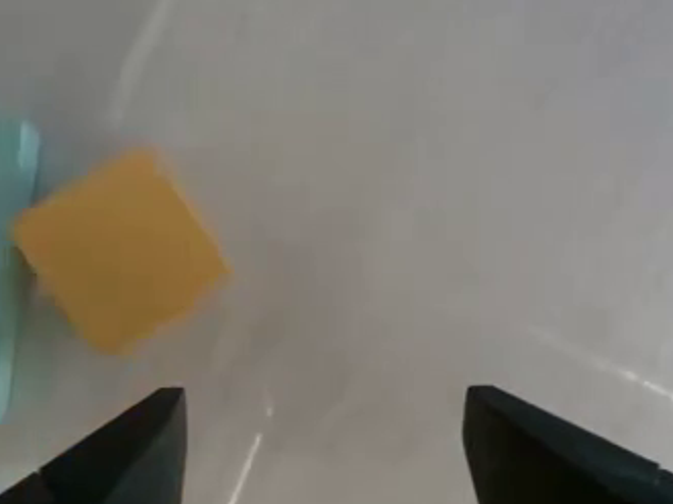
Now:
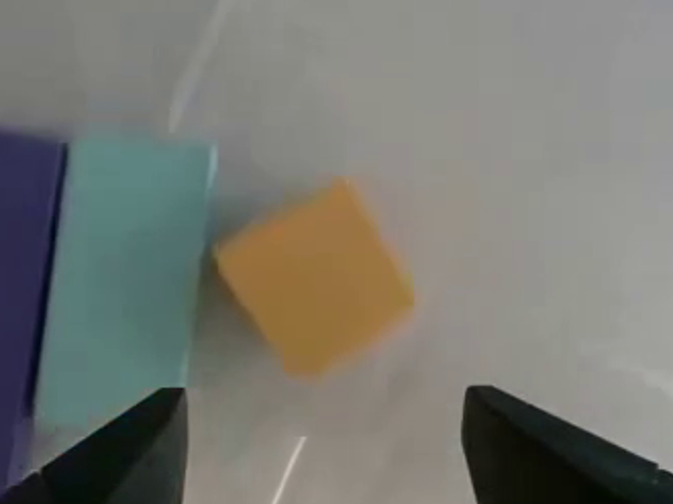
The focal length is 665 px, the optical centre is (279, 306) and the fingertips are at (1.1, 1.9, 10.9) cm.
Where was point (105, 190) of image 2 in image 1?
out of view
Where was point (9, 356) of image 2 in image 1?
out of view
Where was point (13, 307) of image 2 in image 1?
out of view
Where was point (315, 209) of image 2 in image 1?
[115, 177]
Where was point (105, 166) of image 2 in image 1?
out of view
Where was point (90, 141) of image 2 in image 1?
out of view
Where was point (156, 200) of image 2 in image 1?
out of view
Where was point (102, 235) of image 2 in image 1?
out of view
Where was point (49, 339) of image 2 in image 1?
out of view
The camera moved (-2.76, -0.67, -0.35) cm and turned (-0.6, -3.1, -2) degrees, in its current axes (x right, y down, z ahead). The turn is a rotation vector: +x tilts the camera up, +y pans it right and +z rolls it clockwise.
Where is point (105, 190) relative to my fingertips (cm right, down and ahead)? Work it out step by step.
In image 1: out of view, so can't triangulate
Estimated depth ≈ 12.9 cm
Right of the camera = (x - centre x) × depth / focal length = (105 - 279) × 12.9 / 665 = -3.4 cm
Down from the camera = (y - centre y) × depth / focal length = (190 - 306) × 12.9 / 665 = -2.3 cm
From the fingertips = (right, down, depth) - fingertips = (-3.4, -2.3, 12.9) - (1.1, 1.9, 10.9) = (-4.5, -4.2, 2.0) cm
Is that point where the fingertips would close? no
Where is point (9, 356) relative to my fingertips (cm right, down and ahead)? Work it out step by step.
In image 1: out of view, so can't triangulate
Estimated depth ≈ 12.9 cm
Right of the camera = (x - centre x) × depth / focal length = (9 - 279) × 12.9 / 665 = -5.2 cm
Down from the camera = (y - centre y) × depth / focal length = (356 - 306) × 12.9 / 665 = 1.0 cm
From the fingertips = (right, down, depth) - fingertips = (-5.2, 1.0, 12.9) - (1.1, 1.9, 10.9) = (-6.3, -0.9, 2.0) cm
Is that point where the fingertips would close? no
